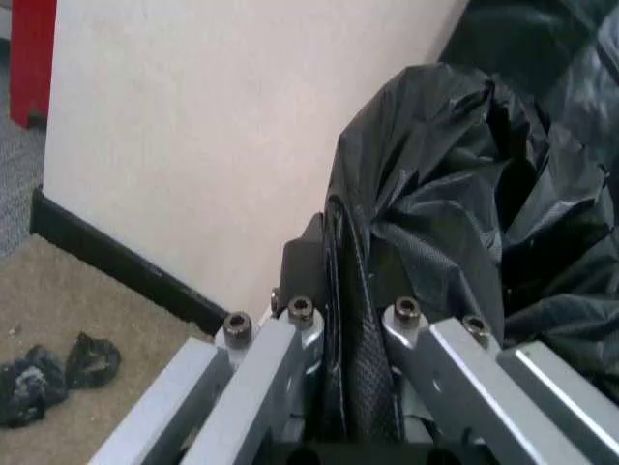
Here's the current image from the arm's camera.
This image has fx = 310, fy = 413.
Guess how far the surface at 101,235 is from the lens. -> 0.482 metres
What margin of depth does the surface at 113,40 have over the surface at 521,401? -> 0.309 metres
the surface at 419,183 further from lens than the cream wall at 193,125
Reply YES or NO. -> NO
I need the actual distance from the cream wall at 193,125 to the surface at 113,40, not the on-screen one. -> 0.115 metres
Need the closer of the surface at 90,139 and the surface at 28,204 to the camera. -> The surface at 90,139
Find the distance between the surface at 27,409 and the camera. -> 0.350 metres
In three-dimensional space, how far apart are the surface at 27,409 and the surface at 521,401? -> 0.477 metres
